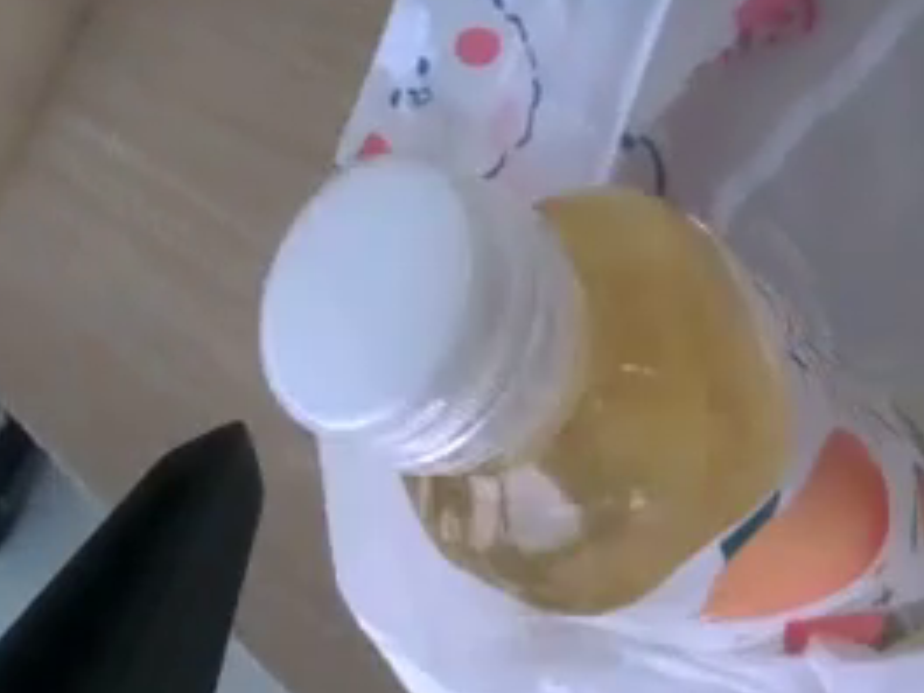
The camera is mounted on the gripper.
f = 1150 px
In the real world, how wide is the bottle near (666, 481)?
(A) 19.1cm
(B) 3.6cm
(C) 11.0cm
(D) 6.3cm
D
